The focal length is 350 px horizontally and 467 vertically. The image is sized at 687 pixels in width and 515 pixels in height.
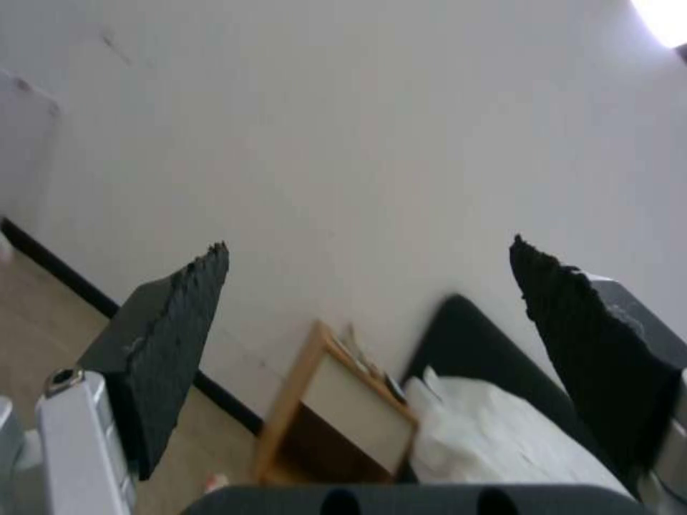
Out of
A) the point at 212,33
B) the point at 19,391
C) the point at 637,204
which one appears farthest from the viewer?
the point at 637,204

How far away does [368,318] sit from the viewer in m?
1.423

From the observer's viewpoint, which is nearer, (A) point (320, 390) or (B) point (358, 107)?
(A) point (320, 390)

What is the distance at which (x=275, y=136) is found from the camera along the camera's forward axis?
4.344 ft

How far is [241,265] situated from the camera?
4.385 feet

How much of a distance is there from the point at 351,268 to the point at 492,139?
70.7 centimetres

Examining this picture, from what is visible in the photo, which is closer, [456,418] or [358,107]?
[456,418]

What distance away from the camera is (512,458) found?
3.001ft

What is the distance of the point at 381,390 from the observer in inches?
44.25

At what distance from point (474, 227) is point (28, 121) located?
1.611 m

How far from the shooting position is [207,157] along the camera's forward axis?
1294 millimetres

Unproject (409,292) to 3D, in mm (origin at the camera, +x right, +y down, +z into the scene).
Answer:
(270, 106, 1437)

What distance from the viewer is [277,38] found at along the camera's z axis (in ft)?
4.267

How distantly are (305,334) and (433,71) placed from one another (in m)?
0.936

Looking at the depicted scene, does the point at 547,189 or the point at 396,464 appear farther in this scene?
the point at 547,189

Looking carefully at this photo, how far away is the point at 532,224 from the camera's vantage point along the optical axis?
4.831ft

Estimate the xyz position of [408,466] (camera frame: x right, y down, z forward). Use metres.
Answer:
(0.211, 0.519, 1.146)

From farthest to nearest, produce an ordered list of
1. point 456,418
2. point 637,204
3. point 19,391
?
point 637,204
point 456,418
point 19,391

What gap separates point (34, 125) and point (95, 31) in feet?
1.033

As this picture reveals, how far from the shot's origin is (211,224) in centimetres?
131.1

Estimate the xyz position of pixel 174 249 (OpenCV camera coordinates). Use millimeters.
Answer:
(-633, -24, 1297)

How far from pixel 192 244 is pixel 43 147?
1.817 feet

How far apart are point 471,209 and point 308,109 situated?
727 mm
